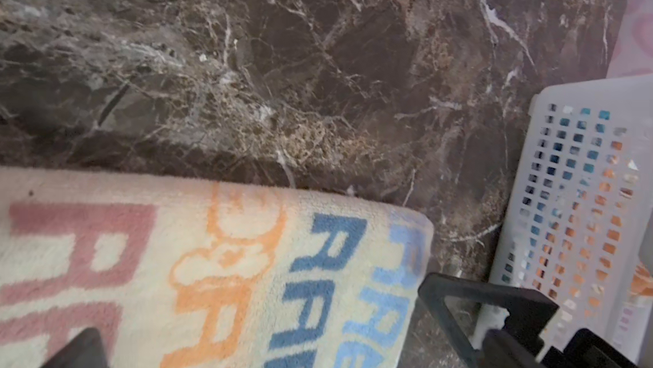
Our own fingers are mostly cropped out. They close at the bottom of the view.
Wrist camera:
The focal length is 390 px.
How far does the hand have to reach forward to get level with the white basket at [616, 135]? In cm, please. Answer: 20.4 centimetres
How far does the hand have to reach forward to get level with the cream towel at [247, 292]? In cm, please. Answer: 6.7 centimetres
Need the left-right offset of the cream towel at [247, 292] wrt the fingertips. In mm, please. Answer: left: 17 millimetres
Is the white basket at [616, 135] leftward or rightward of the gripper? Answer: right
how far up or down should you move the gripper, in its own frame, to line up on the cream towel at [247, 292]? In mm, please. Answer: down: 54 millimetres
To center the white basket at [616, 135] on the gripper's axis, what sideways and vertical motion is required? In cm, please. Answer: right: 26.2 centimetres; down: 5.0 centimetres
